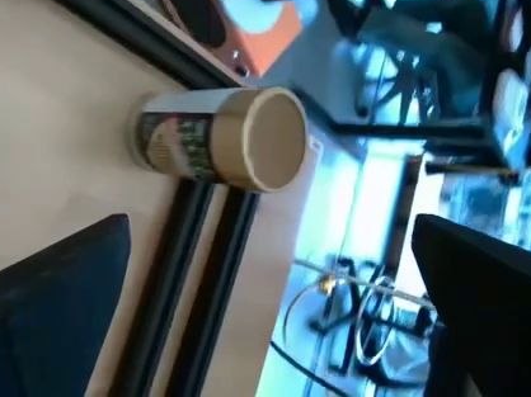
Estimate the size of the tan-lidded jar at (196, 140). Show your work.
Actual size ≈ 11.6 cm
Endpoints: (131, 140), (306, 140)
Size in pixels = 306 - 131 = 175 px
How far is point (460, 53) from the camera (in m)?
1.865
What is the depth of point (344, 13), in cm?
197.2
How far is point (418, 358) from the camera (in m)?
2.594
